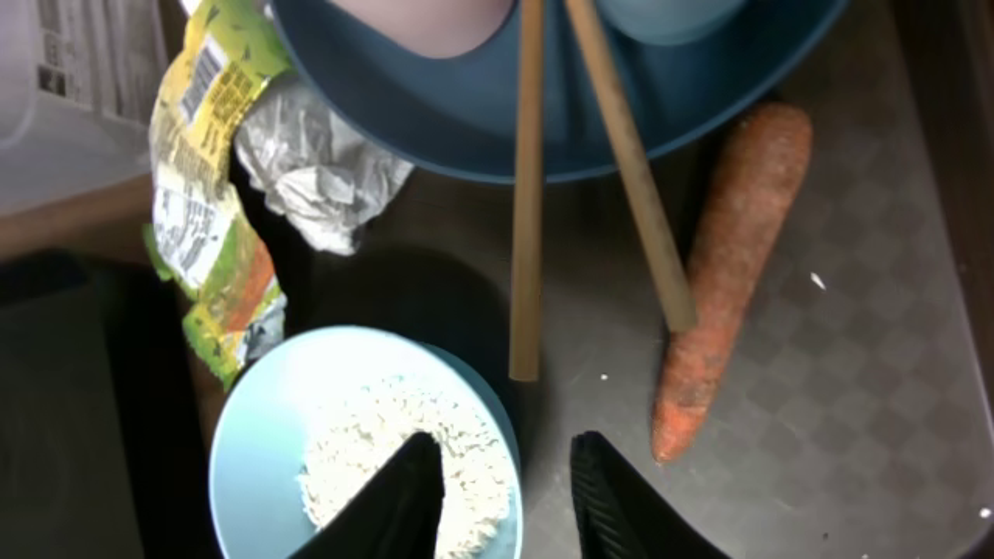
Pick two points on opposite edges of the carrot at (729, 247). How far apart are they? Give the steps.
True size: about 12.0 cm
Edge pixels: (652, 440), (787, 104)
Size in the image = sqrt((787 - 652)^2 + (440 - 104)^2) = 362 px
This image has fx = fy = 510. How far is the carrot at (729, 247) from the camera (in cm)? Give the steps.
Depth = focal length * true size / size in the image = 510 * 12.0 / 362 = 16.9 cm
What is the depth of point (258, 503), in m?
0.198
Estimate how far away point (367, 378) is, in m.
0.213
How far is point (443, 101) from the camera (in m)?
0.204
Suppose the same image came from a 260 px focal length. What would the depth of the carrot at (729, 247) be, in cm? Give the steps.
Depth = focal length * true size / size in the image = 260 * 12.0 / 362 = 8.6 cm
